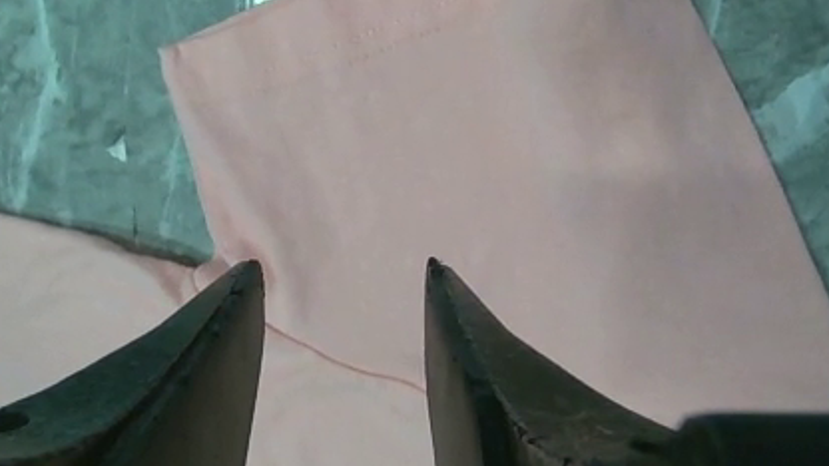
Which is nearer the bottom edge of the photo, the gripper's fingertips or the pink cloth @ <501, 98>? the gripper's fingertips
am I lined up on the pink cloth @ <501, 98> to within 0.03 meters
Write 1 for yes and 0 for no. 0
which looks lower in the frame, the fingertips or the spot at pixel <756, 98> the fingertips
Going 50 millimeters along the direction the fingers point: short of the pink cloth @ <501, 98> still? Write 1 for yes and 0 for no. 1
